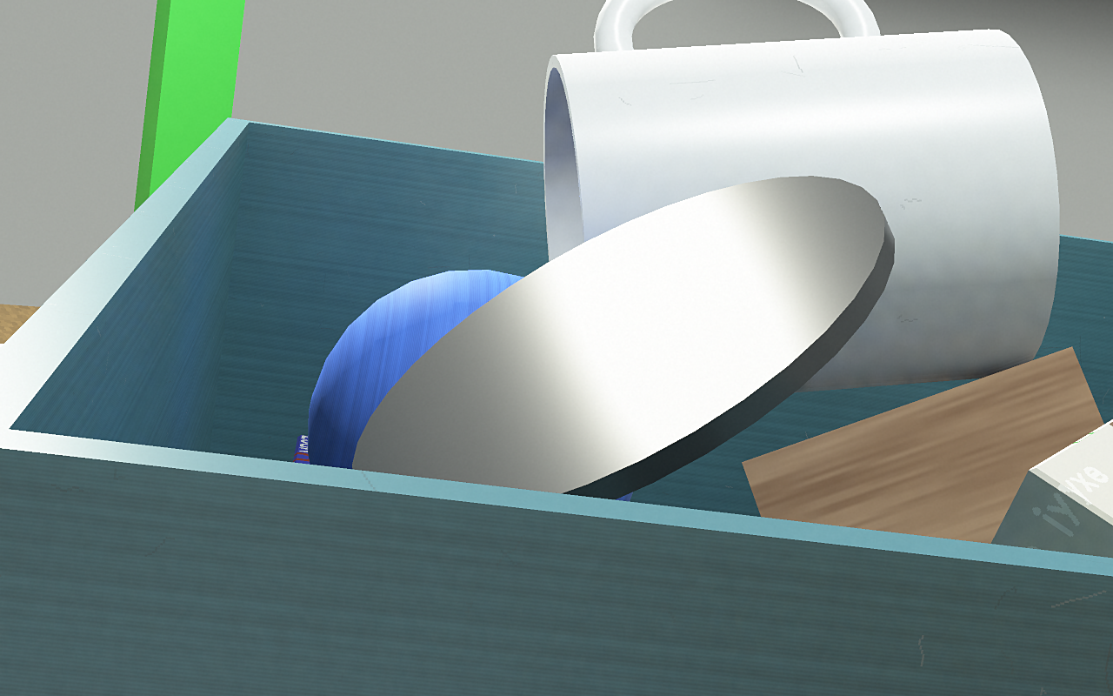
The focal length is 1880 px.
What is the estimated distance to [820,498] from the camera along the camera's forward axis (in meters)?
0.46

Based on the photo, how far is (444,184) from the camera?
1.778 ft

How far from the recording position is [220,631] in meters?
0.15

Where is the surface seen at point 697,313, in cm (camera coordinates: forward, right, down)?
(29.9, 2.2, -0.5)

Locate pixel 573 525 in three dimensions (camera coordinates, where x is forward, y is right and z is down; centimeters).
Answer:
(15.4, 0.1, 1.5)

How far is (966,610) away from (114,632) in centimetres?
7.1

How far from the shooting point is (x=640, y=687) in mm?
158

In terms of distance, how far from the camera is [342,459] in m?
0.35

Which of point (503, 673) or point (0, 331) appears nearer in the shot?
point (503, 673)

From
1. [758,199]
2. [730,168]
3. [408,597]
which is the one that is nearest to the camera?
[408,597]

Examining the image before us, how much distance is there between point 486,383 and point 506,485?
41 millimetres

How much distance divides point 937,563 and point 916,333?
0.29 metres

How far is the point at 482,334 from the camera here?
13.30 inches

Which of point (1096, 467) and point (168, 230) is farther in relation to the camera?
point (1096, 467)

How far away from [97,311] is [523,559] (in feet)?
0.26

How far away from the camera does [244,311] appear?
542 mm

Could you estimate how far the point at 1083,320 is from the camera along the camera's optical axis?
0.57 meters

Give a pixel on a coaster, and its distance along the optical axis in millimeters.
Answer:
[642, 344], 299 millimeters
